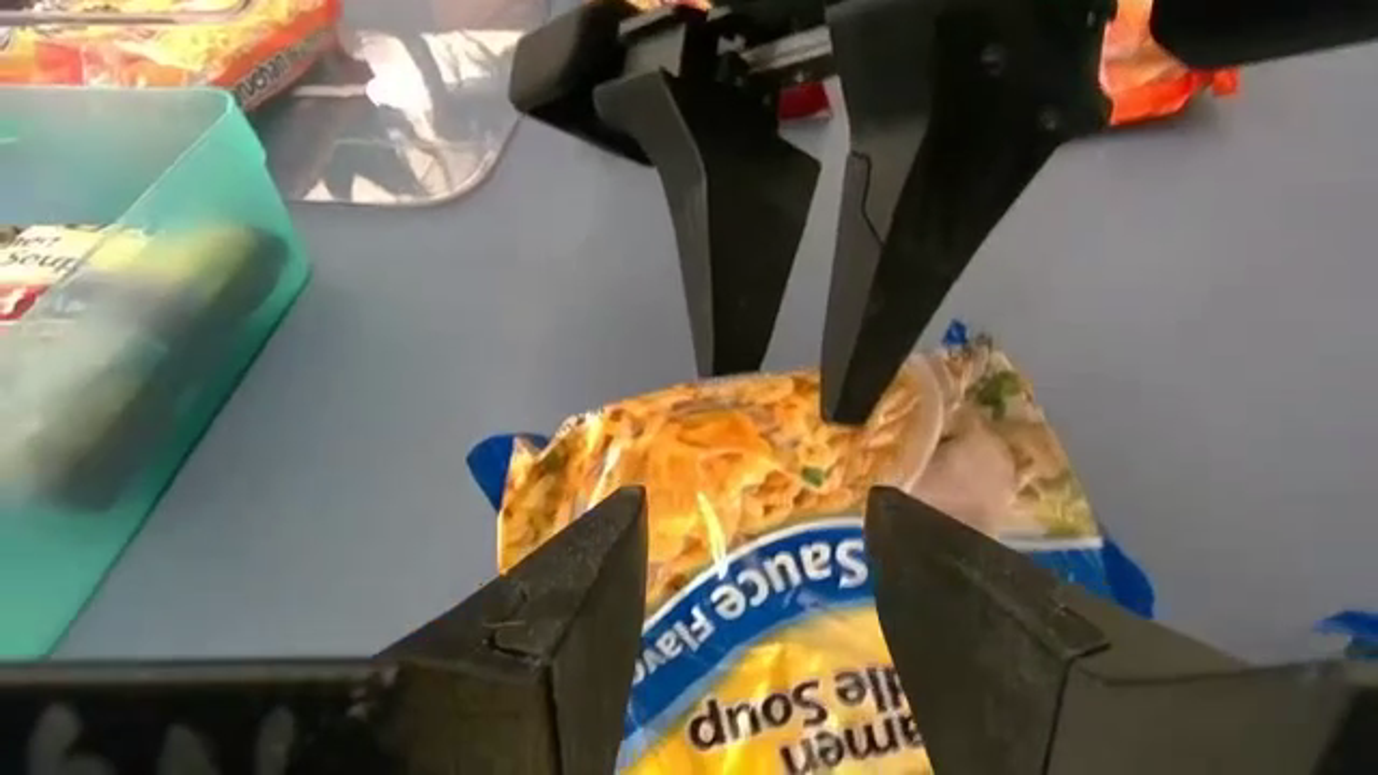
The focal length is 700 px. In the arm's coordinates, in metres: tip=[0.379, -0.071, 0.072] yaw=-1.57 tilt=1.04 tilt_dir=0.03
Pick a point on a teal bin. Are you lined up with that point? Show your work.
Teal bin: at (151, 255)
Going straight down, the gripper lands at: (757, 588)
Offset right in the picture ≈ -0.168 m
Offset up in the picture ≈ 0.104 m
Picture right, in the arm's axes = (cos(yaw), sin(yaw)) = (cos(-1.57), sin(-1.57)) = (0.001, -1.000)
Picture up, in the arm's axes = (-sin(yaw), cos(yaw)) = (1.000, 0.001)
Move = offset right * picture right + offset up * picture up = -0.168 * (0.001, -1.000) + 0.104 * (1.000, 0.001) = (0.104, 0.168) m
Target = tip + move = (0.379, -0.071) + (0.104, 0.168) = (0.483, 0.097) m
Distance to move = sqrt(0.104^2 + 0.168^2) = 0.198 m
Lined up (within 0.02 m)? 0.198 >= 0.02, so no
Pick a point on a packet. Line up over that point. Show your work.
Packet: at (767, 696)
Going straight down, the gripper lands at: (757, 588)
Offset right in the picture ≈ 0.001 m
Offset up in the picture ≈ -0.018 m
Picture right, in the arm's axes = (cos(yaw), sin(yaw)) = (cos(-1.57), sin(-1.57)) = (0.001, -1.000)
Picture up, in the arm's axes = (-sin(yaw), cos(yaw)) = (1.000, 0.001)
Move = offset right * picture right + offset up * picture up = 0.001 * (0.001, -1.000) + (-0.018) * (1.000, 0.001) = (-0.018, -0.001) m
Target = tip + move = (0.379, -0.071) + (-0.018, -0.001) = (0.361, -0.072) m
Distance to move = sqrt((-0.018)^2 + (-0.001)^2) = 0.018 m
Already lined up (within 0.02 m)? 0.018 < 0.02, so yes
